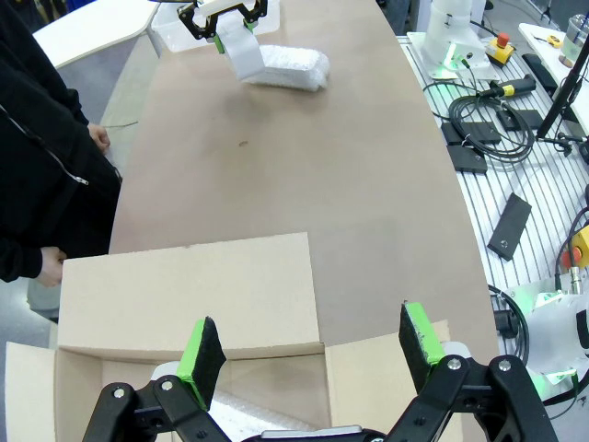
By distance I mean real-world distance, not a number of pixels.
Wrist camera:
The distance from point x=281, y=168 to point x=579, y=280 is 61.1 cm.
Between point x=456, y=180 and point x=84, y=240, the lens is nearest to point x=456, y=180.
When point x=257, y=221 and point x=192, y=263 are compared by distance to the camera, the closer is point x=192, y=263.
The estimated depth of point x=199, y=230 from the camera is 51.5 cm.
The distance from the camera to point x=281, y=168 is 54.8 cm.
Seen from the camera, point x=579, y=280 lies at a depth of 46.2 cm.
